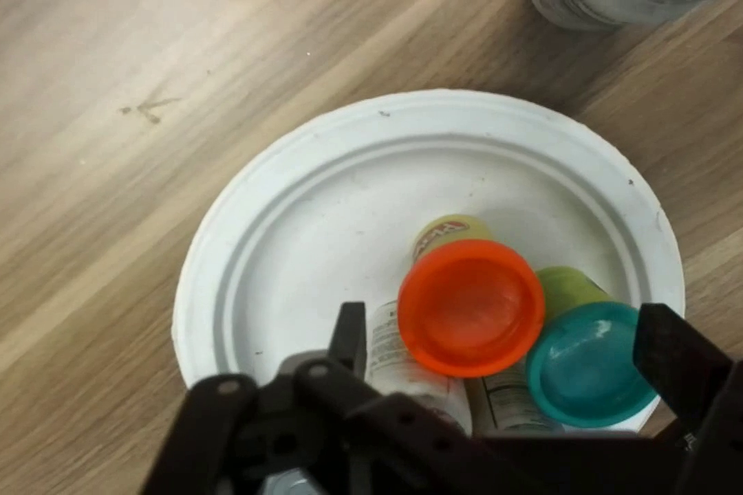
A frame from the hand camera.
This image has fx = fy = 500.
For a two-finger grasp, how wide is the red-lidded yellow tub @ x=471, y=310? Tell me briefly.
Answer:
50 mm
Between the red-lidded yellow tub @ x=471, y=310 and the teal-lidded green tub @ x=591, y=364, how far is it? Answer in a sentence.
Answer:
I get 50 mm.
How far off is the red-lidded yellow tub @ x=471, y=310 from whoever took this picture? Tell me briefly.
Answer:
Estimated at 173 mm.
